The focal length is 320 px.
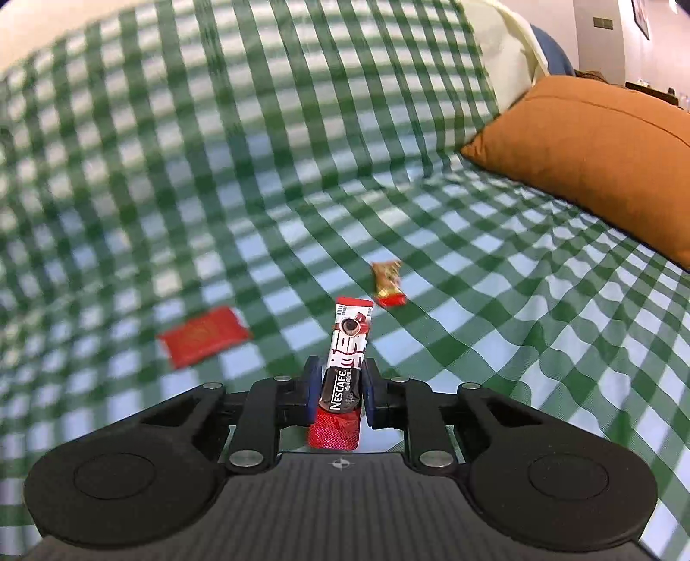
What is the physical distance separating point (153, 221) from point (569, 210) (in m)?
0.632

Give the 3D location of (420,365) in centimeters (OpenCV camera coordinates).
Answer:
(6.0, 5.9, 23.6)

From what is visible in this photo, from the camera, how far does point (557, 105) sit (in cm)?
45.9

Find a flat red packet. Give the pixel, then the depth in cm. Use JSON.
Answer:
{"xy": [205, 337], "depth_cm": 28.9}

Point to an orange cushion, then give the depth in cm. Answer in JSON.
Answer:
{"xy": [595, 156], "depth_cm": 37.5}

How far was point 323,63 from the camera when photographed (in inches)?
16.58

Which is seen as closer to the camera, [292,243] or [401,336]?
[401,336]

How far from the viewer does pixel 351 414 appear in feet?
0.385

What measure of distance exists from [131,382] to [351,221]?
328 mm

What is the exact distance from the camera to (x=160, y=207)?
39.7 cm

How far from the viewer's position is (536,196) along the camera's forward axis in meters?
0.452

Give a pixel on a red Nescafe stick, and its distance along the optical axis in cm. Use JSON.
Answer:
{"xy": [347, 350], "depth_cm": 13.7}

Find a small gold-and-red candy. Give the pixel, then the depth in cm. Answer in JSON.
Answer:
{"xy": [388, 285], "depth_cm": 31.7}

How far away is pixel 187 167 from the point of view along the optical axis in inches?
15.57

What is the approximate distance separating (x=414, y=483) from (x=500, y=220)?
0.416 meters

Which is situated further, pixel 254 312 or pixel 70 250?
pixel 70 250

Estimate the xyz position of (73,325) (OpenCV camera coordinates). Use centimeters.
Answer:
(-36.0, 5.0, 32.1)

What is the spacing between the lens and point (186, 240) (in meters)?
0.422

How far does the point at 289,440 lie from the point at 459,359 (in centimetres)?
13.9

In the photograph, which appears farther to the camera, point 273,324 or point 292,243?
point 292,243

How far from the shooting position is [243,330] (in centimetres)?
29.5
